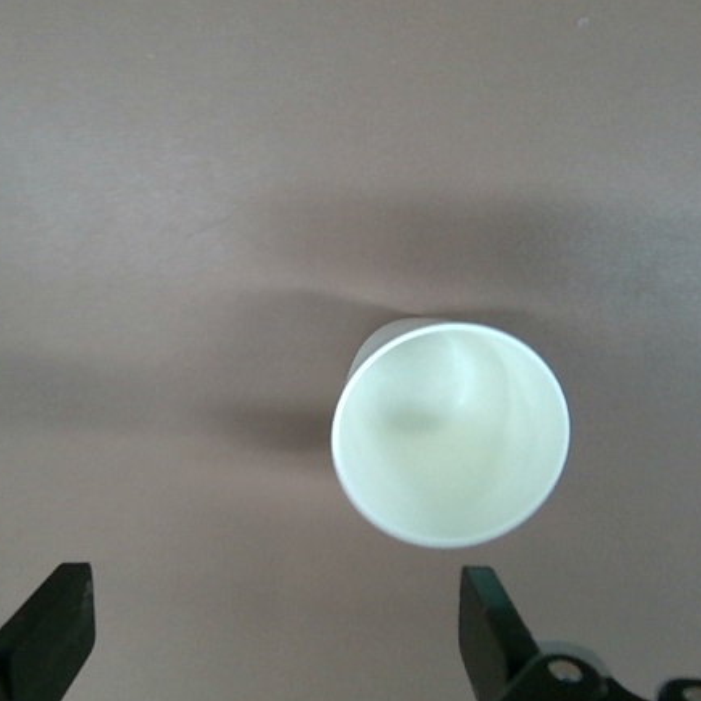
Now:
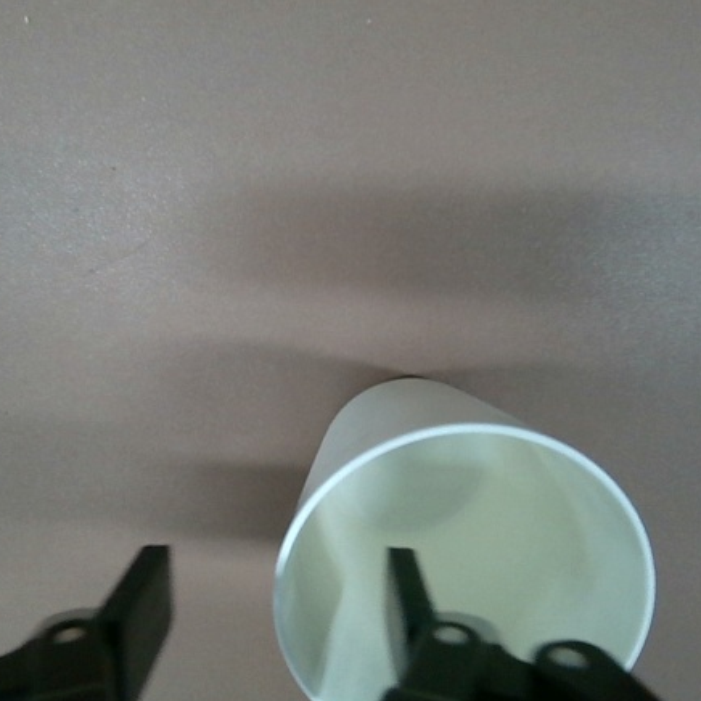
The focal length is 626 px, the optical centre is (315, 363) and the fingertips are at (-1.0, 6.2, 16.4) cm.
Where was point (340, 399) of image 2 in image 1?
[365, 332]
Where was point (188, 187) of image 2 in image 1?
[261, 177]
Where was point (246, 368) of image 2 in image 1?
[297, 310]
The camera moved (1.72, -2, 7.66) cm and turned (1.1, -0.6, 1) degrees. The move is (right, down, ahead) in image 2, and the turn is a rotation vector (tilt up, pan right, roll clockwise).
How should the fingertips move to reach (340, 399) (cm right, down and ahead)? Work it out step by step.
Same point in image 1: (365, 332)
Lens distortion: small
Without the rotation = (365, 332) rotated by (-1.1, 0.6, -1) degrees = (371, 343)
Disparity in y = 343 - 399 = -56 px
Pixels from centre = 343 - 363 = -20 px
Depth = (focal length · move down - pixels from centre · move ahead) / disparity = (626 · (-2) - (-20) · 7.66) / (-56) = (-1252 - (-153.2)) / (-56) = -1098.8 / (-56) = 19.6 cm
Right of the camera = (x - centre x) · depth / focal length = (340 - 315) · 19.6 / 626 = 0.8 cm
Down from the camera = (y - centre y) · depth / focal length = (399 - 363) · 19.6 / 626 = 1.1 cm
From the fingertips = (right, down, depth) - fingertips = (0.8, 1.1, 19.6) - (-1.0, 6.2, 16.4) = (1.8, -5.1, 3.2) cm
Between the fingers? no
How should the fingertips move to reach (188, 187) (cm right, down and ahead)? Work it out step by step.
Same point in image 1: (261, 177)
Lens distortion: small
Without the rotation = (261, 177) rotated by (-1.1, 0.6, -1) degrees = (265, 191)
Disparity in x = 265 - 188 = 77 px
Pixels from centre = 265 - 315 = -50 px
Depth = (focal length · move right - pixels from centre · move ahead) / disparity = (626 · 1.72 - (-50) · 7.66) / 77 = (1076.72 - (-383)) / 77 = 1459.72 / 77 = 19.0 cm
Right of the camera = (x - centre x) · depth / focal length = (188 - 315) · 19.0 / 626 = -3.9 cm
Down from the camera = (y - centre y) · depth / focal length = (187 - 363) · 19.0 / 626 = -5.3 cm
From the fingertips = (right, down, depth) - fingertips = (-3.9, -5.3, 19.0) - (-1.0, 6.2, 16.4) = (-2.9, -11.5, 2.6) cm
Between the fingers? no
